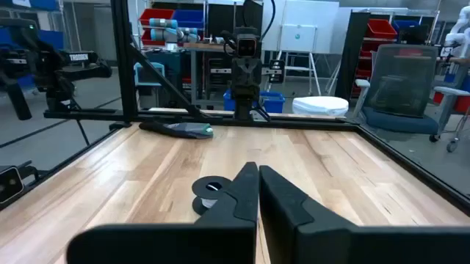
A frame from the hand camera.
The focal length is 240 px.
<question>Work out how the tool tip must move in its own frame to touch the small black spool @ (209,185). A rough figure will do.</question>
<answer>left by 5 centimetres, then down by 15 centimetres, then forward by 23 centimetres</answer>
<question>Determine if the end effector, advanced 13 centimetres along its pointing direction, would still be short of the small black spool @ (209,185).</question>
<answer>yes</answer>
